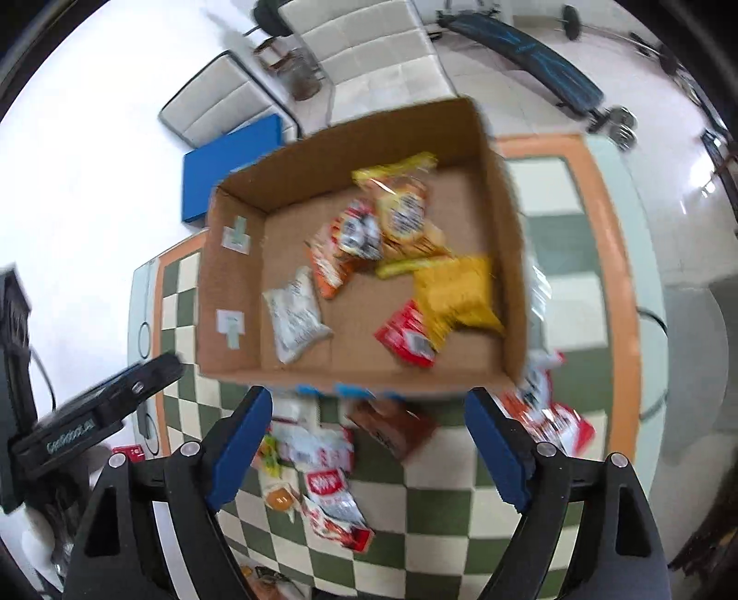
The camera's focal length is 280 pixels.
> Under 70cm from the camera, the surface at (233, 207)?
yep
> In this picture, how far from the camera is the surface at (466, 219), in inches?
12.0in
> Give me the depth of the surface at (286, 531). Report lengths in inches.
14.1in
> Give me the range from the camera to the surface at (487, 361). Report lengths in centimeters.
27.6cm
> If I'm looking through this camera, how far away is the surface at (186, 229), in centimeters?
93.3cm
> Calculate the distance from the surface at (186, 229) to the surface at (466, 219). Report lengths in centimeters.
106.9cm
